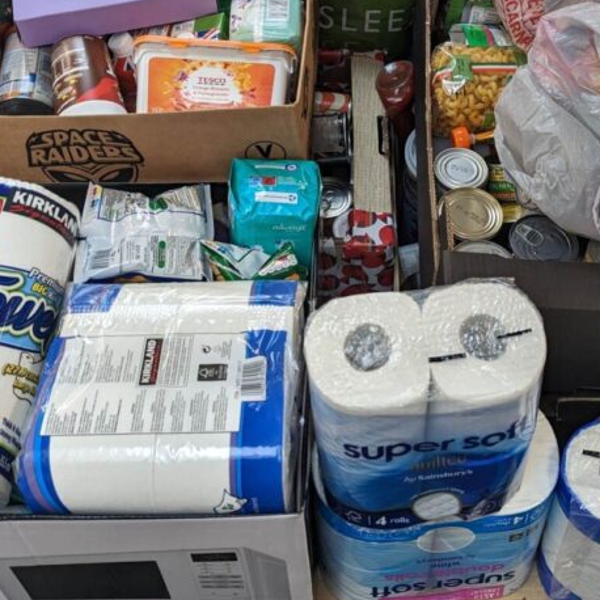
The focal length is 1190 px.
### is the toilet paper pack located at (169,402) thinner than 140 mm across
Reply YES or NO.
NO

